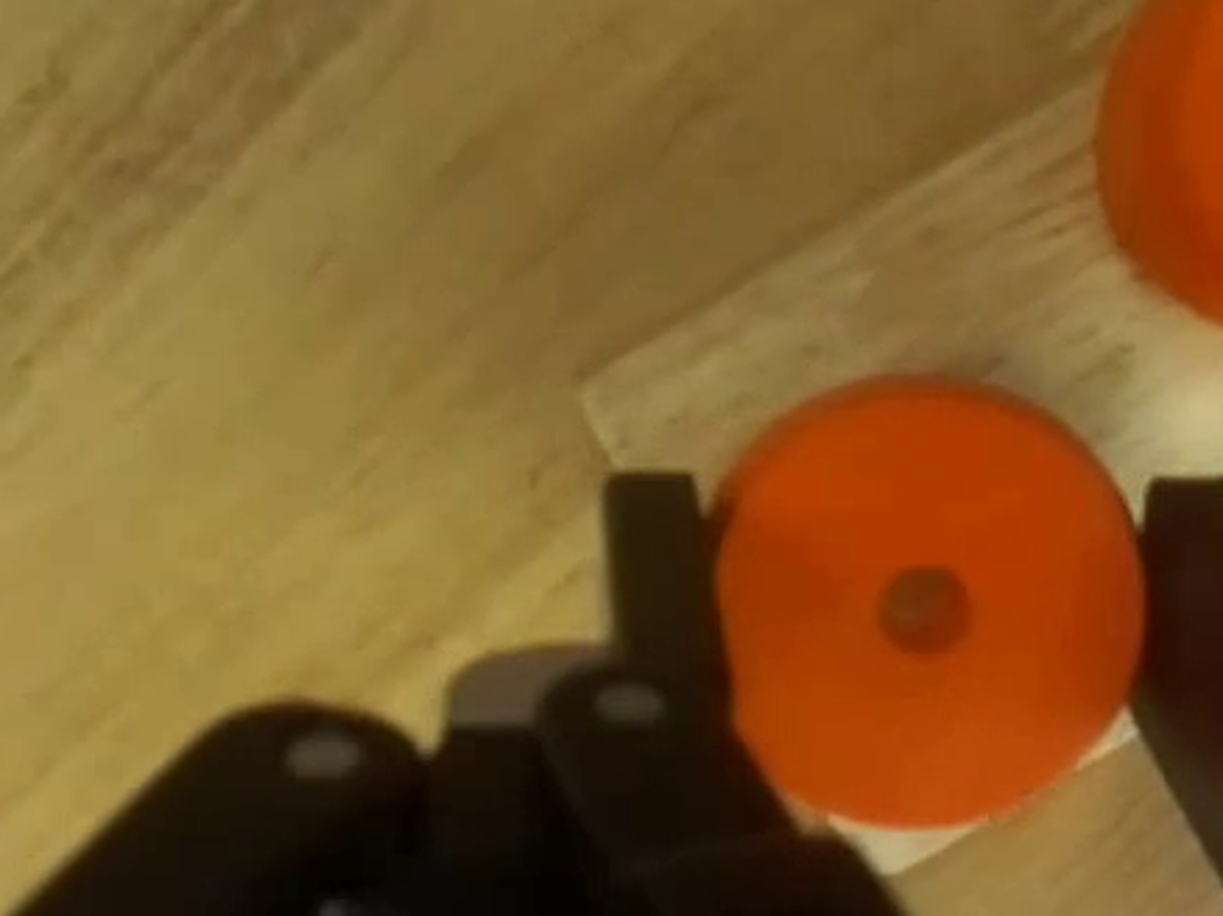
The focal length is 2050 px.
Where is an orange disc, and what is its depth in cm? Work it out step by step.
Location: (934, 604)
Edge pixels: (897, 379), (966, 821)
Apparent size = √((966 - 897)² + (821 - 379)²) = 447 px
Real size ≈ 3.5 cm
Depth = focal length · real size / apparent size = 2050 · 3.5 / 447 = 16.1 cm
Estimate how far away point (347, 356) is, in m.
0.193
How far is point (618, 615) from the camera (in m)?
0.144
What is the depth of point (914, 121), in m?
0.190
